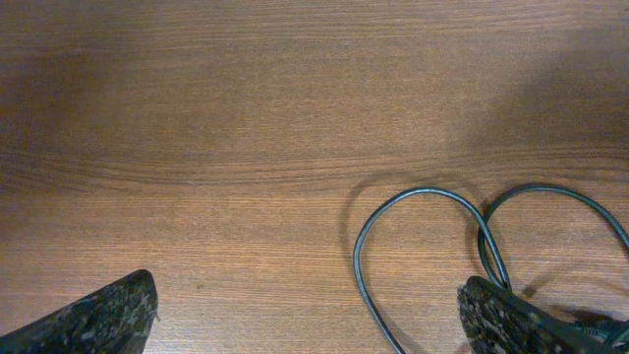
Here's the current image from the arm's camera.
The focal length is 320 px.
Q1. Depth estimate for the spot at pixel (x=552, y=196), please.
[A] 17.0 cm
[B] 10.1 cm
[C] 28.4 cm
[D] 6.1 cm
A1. [C] 28.4 cm

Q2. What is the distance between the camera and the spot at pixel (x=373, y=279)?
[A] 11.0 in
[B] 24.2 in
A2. [A] 11.0 in

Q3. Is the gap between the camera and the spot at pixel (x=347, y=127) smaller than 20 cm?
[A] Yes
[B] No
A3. [B] No

